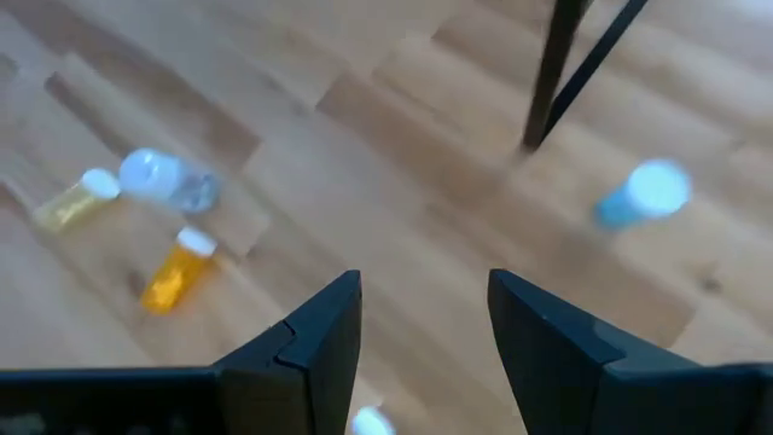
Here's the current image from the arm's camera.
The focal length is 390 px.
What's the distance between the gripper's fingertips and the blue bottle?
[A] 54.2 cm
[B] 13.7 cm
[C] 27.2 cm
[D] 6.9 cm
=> [B]
